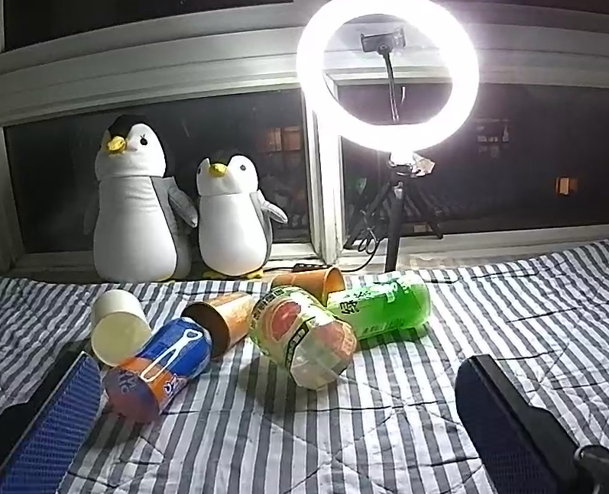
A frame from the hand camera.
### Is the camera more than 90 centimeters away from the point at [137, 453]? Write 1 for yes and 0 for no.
0

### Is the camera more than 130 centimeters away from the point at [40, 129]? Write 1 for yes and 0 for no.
0

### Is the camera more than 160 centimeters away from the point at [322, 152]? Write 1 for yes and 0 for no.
0

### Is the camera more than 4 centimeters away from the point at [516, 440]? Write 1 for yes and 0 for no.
1

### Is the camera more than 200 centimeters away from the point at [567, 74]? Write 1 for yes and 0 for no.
0

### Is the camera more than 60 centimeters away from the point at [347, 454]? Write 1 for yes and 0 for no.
0

